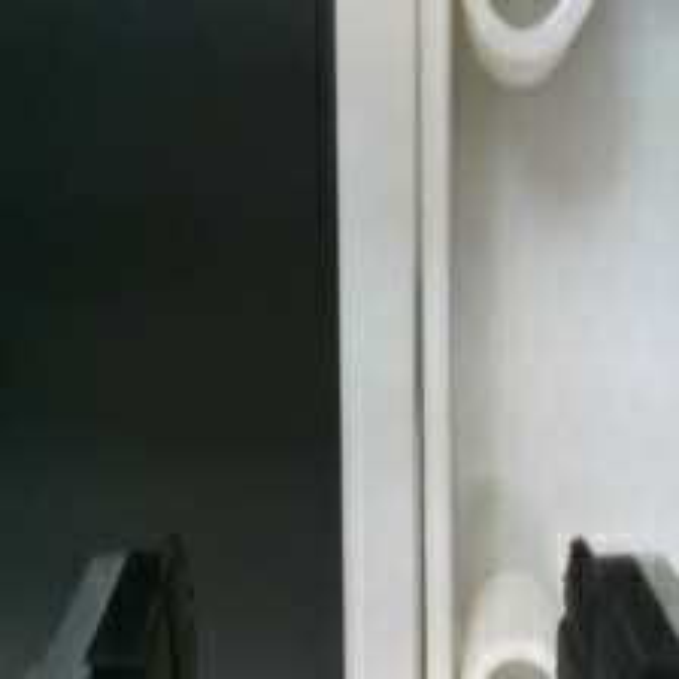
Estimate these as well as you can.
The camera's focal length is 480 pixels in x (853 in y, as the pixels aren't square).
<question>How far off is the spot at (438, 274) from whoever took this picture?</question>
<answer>It's roughly 0.125 metres from the lens.</answer>
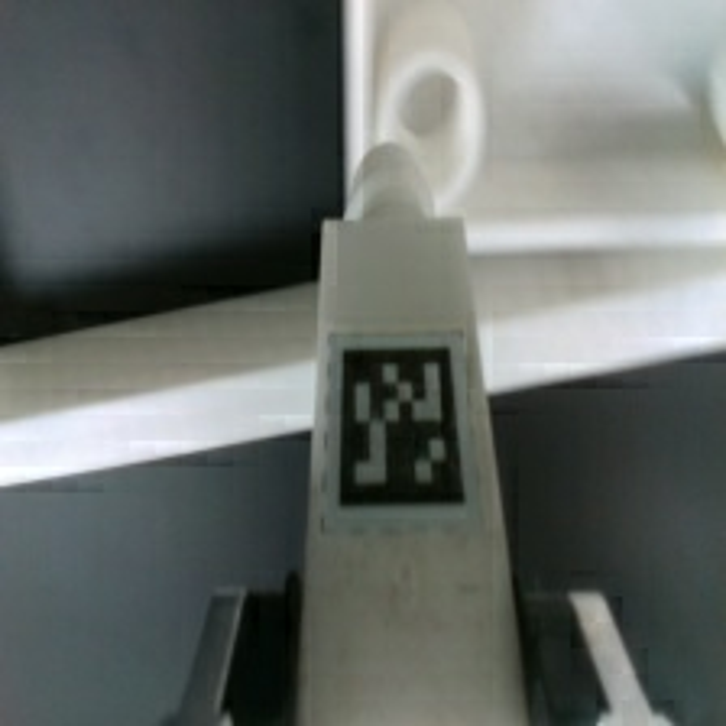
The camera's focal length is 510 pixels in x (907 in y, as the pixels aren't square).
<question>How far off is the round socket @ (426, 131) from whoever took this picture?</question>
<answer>It's roughly 0.184 metres from the lens.</answer>
